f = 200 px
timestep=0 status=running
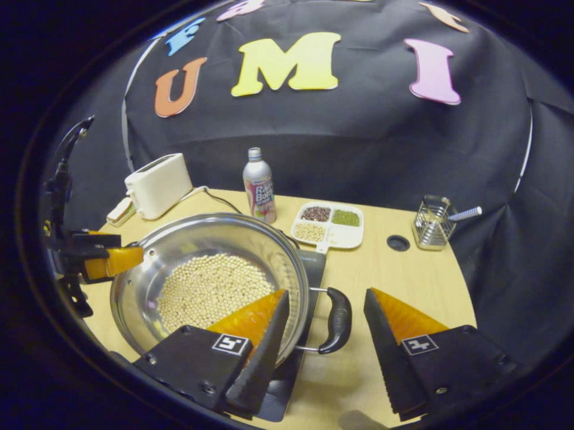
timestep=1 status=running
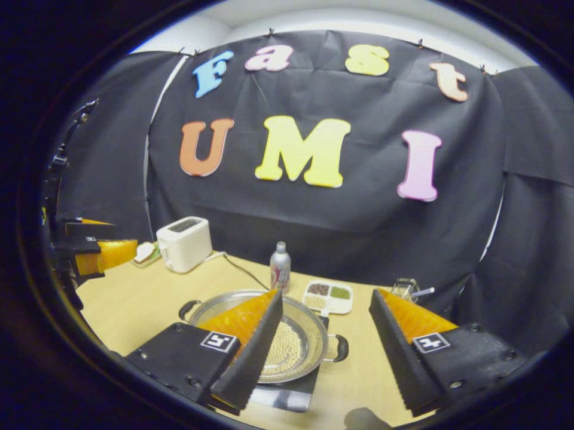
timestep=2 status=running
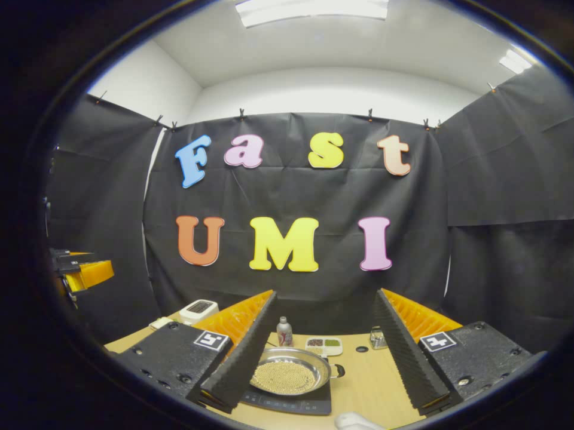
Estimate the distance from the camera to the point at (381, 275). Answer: 0.806 m.
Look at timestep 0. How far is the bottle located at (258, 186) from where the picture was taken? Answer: 0.413 m.
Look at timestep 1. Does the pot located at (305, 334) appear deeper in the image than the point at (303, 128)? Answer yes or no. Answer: No.
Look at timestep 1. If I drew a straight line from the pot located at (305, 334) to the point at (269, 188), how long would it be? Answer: 0.587 m.
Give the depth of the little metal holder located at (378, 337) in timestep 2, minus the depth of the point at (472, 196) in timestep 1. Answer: 0.097 m.
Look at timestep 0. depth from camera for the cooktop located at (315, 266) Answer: 0.295 m.
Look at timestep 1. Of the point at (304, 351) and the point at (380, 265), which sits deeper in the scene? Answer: The point at (380, 265).
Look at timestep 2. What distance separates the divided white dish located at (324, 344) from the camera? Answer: 0.659 m.
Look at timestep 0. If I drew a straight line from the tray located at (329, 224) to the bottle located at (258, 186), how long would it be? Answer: 0.187 m.
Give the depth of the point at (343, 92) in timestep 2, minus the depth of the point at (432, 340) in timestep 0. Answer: 1.074 m.
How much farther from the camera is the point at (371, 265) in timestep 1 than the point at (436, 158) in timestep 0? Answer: 0.287 m.
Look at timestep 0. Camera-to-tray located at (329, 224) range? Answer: 0.432 m.
